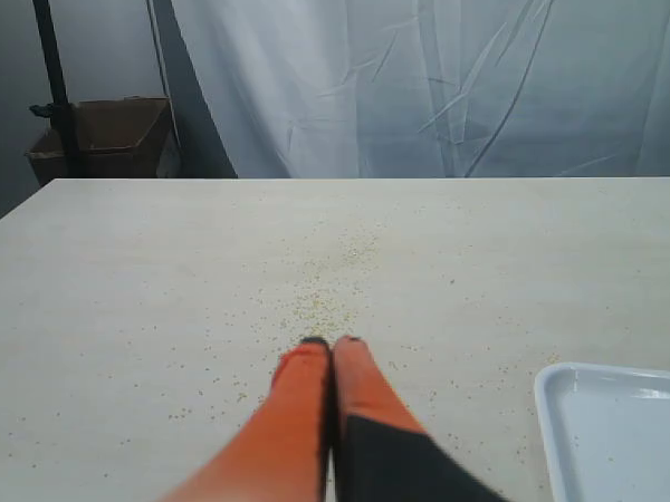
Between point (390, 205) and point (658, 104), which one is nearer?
point (390, 205)

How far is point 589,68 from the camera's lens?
768mm

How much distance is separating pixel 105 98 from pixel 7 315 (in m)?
0.72

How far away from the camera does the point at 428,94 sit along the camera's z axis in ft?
2.67

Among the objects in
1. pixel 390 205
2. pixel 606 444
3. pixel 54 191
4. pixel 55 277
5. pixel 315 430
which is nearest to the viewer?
pixel 315 430

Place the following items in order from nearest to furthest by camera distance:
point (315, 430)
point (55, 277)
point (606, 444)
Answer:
point (315, 430) → point (606, 444) → point (55, 277)

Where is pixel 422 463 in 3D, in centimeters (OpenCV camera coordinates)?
(1.1, 2.8, 7.3)

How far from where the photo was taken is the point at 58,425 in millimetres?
380

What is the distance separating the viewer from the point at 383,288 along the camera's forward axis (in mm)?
500

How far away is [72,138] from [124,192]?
0.22m

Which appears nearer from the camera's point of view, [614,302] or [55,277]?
[614,302]

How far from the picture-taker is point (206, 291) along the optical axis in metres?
0.51

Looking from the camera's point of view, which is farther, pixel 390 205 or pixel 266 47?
pixel 266 47

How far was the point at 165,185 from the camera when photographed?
733 mm

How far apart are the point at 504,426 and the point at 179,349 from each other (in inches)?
9.72

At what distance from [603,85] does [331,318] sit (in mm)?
571

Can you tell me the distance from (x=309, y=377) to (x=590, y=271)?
0.48 m

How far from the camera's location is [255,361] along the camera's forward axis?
423 millimetres

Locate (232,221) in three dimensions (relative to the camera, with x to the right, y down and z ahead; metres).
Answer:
(-0.118, -0.034, 0.634)

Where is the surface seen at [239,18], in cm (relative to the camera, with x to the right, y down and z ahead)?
(-14.1, -34.4, 80.3)

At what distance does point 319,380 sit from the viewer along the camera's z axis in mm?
96

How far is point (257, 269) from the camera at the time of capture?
1.770ft

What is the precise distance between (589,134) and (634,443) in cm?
58.2
